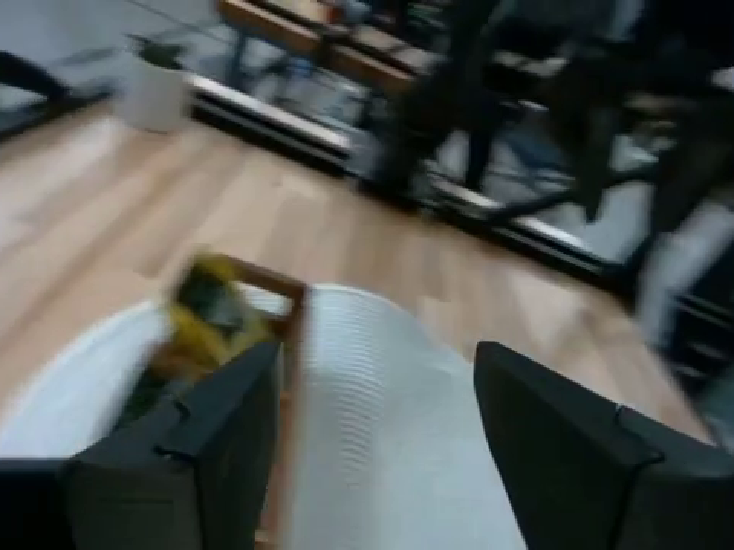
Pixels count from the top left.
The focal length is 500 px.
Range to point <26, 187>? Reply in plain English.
38.6 cm from the camera.
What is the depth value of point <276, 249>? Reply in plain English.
46.0 cm or so.
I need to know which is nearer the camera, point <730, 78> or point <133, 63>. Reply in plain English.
Point <730, 78> is closer to the camera.
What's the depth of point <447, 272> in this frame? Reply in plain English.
It's about 56.3 cm away.
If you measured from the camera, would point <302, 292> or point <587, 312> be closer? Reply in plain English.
Point <302, 292> is closer.
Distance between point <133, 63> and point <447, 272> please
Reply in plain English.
My estimate is 40.8 cm.
